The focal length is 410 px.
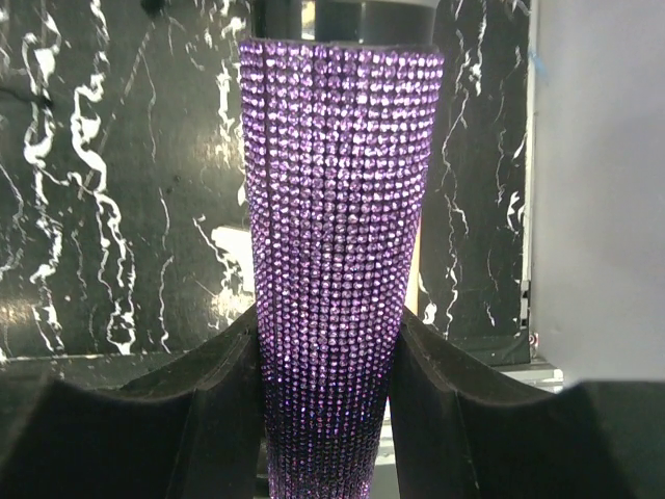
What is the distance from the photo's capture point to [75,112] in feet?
1.119

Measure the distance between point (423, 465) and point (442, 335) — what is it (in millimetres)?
332

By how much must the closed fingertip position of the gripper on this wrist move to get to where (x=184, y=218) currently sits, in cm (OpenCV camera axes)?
(-13.0, -5.1, 21.1)

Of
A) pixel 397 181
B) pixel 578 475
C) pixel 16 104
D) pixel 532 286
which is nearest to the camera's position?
pixel 578 475

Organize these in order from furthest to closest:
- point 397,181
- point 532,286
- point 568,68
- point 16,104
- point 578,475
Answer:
point 532,286 → point 568,68 → point 16,104 → point 397,181 → point 578,475

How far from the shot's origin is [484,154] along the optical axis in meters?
0.382

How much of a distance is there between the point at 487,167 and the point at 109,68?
34.6 centimetres

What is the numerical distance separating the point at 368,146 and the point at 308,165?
1.2 cm

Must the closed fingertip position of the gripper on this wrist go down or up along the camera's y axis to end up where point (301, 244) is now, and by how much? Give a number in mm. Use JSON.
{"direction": "up", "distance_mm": 22}

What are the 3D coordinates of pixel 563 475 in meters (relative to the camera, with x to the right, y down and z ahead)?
(0.022, 0.021, 0.038)

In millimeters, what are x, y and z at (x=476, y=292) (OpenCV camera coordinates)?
(140, 38, 397)

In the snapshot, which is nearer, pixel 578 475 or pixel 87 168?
pixel 578 475

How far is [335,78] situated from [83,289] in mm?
368

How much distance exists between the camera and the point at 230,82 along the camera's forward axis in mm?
352

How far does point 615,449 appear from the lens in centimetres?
3.2

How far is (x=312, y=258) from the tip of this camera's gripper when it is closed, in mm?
66

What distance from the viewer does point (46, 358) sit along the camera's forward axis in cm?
36.2

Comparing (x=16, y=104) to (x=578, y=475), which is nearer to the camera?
(x=578, y=475)

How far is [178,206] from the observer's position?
358mm

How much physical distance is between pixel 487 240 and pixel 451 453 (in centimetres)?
35.8

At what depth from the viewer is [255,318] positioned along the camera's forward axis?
0.390 ft

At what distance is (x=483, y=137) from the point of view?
14.98 inches

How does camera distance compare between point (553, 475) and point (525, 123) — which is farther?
point (525, 123)

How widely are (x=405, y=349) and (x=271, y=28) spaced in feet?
0.245

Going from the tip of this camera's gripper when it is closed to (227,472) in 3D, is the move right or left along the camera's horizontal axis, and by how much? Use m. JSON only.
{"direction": "left", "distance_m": 0.019}

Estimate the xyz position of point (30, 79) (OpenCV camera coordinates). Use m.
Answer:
(-0.251, -0.145, 0.335)

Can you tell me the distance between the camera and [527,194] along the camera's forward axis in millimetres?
391
